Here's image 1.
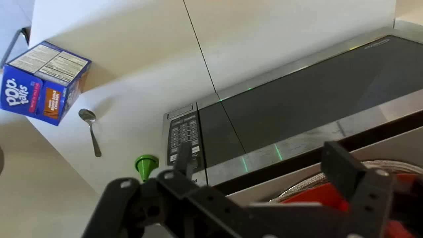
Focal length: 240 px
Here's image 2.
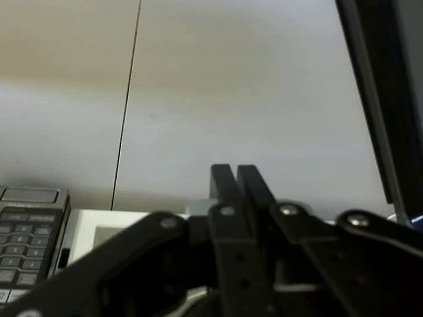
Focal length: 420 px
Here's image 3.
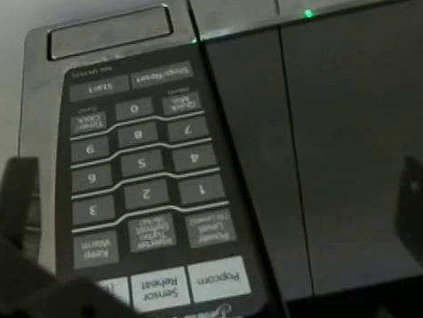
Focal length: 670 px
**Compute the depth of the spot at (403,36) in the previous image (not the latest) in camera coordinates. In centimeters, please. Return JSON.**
{"value_cm": 49.7}

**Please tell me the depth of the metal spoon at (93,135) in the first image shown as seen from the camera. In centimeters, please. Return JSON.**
{"value_cm": 64.1}

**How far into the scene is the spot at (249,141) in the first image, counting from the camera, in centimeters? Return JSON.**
{"value_cm": 41.9}

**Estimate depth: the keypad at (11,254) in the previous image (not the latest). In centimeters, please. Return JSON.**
{"value_cm": 40.1}

